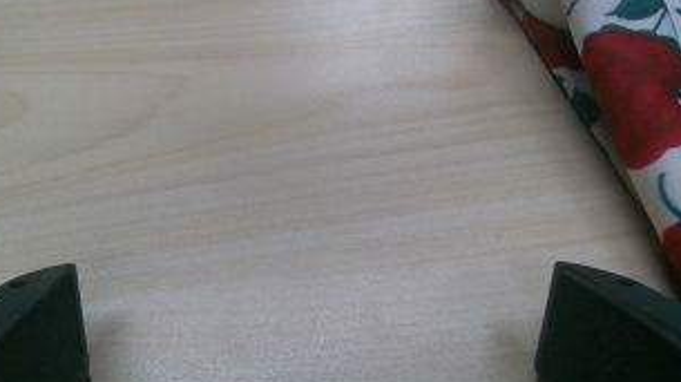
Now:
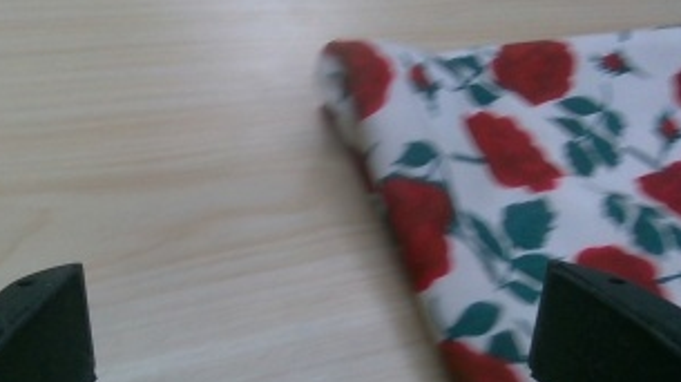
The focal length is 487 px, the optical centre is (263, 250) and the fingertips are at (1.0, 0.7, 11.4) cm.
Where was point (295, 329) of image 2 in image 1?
[468, 211]
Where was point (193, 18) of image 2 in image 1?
out of view
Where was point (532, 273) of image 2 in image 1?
out of view
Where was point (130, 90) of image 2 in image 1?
out of view
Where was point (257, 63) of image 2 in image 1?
out of view
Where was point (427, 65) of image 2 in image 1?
out of view
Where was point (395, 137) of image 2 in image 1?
out of view
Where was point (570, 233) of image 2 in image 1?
out of view
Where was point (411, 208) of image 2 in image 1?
[632, 67]
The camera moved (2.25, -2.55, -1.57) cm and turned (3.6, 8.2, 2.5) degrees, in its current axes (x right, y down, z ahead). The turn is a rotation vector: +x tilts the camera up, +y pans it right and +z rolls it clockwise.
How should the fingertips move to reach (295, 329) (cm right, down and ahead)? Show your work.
In image 1: (468, 211)
Lens distortion: small
Corrected for the turn = (468, 211) rotated by (-3.6, -8.2, -2.5) degrees = (388, 236)
Shift in x = 388 - 295 = 93 px
Pixels from centre = 388 - 263 = 125 px
Depth = (focal length * move right - pixels from centre * move ahead) / shift = (487 * 2.25 - 125 * (-1.57)) / 93 = (1095.75 - (-196.25)) / 93 = 1292 / 93 = 13.9 cm
Right of the camera = (x - centre x) * depth / focal length = (295 - 263) * 13.9 / 487 = 0.9 cm
Down from the camera = (y - centre y) * depth / focal length = (329 - 250) * 13.9 / 487 = 2.3 cm
Offset = (right, down, depth) - fingertips = (0.9, 2.3, 13.9) - (1.0, 0.7, 11.4) = (-0.1, 1.6, 2.5) cm
Would the fingertips close on that exact spot? no
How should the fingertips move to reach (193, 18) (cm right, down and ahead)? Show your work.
In image 1: out of view, so can't triangulate
Depth by eye ≈ 20.6 cm
Right of the camera = (x - centre x) * depth / focal length = (193 - 263) * 20.6 / 487 = -3.0 cm
Down from the camera = (y - centre y) * depth / focal length = (18 - 250) * 20.6 / 487 = -9.8 cm
Offset = (right, down, depth) - fingertips = (-3.0, -9.8, 20.6) - (1.0, 0.7, 11.4) = (-4.0, -10.5, 9.2) cm
Would the fingertips close on that exact spot? no
